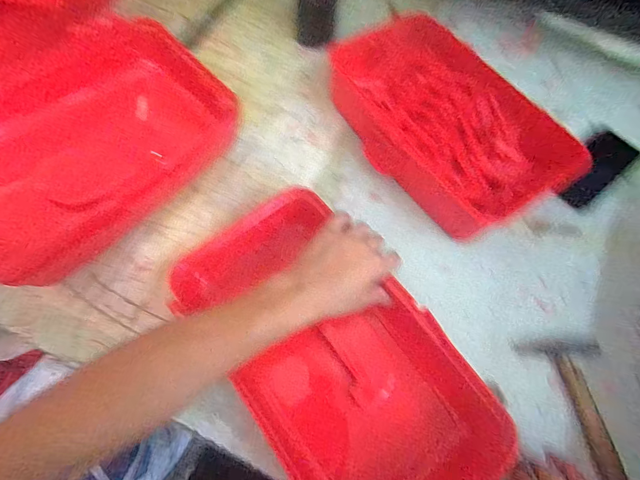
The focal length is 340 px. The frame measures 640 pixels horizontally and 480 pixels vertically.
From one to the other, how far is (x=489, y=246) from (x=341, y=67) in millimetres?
351

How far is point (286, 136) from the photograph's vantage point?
21.59 inches

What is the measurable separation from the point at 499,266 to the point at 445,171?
154 millimetres

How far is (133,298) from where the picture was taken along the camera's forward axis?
17.17 inches

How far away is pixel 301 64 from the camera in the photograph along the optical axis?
2.024 feet

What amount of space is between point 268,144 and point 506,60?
50.6 cm

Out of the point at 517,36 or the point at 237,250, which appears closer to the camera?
the point at 237,250

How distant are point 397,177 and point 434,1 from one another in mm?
440

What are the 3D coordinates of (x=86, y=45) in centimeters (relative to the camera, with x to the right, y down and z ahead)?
(-31.1, -25.9, 44.0)

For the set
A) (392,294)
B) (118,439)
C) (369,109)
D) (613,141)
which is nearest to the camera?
(118,439)

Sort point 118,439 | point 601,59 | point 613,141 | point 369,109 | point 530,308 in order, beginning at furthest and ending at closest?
point 601,59 > point 613,141 > point 369,109 > point 530,308 > point 118,439

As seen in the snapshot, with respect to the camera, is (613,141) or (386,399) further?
(613,141)

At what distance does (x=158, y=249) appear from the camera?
459 millimetres

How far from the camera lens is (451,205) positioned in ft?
1.673

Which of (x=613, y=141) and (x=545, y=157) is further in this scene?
(x=613, y=141)

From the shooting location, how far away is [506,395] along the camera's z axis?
0.414 meters

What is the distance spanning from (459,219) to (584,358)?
220mm

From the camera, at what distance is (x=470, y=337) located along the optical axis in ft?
1.478

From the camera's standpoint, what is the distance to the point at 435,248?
49.6 cm

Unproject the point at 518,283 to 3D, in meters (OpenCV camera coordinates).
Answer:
(0.266, 0.058, 0.474)

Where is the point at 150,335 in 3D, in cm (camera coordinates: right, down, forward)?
(-14.2, 8.0, 28.5)

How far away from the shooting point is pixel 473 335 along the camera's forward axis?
45.1 centimetres

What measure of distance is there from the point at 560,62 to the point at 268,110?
563 millimetres
